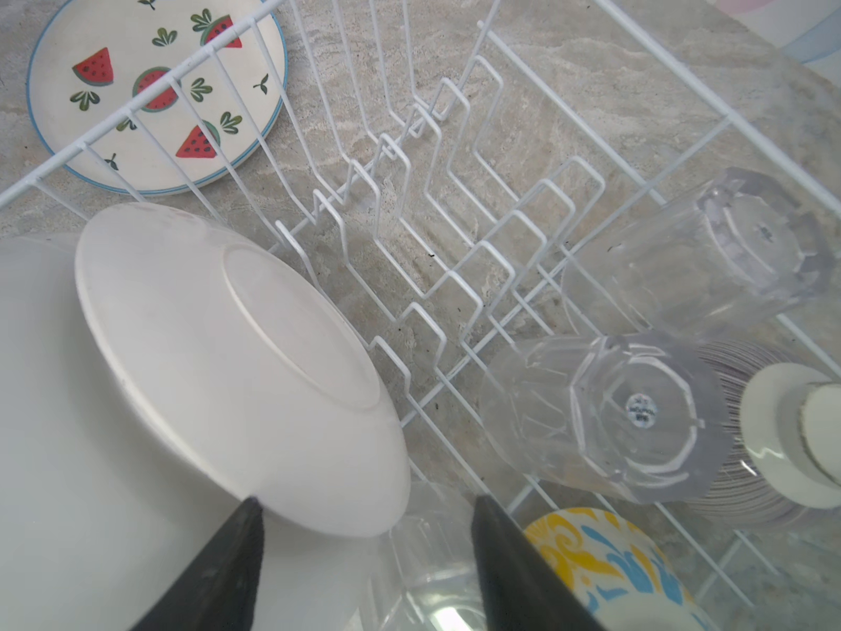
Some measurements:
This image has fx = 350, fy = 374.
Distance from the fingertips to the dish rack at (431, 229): 0.228 meters.
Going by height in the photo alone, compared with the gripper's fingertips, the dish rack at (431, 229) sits higher.
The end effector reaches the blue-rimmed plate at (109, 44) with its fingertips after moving 0.219 meters left, 0.147 meters up and 0.314 meters forward.
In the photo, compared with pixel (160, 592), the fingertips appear higher.
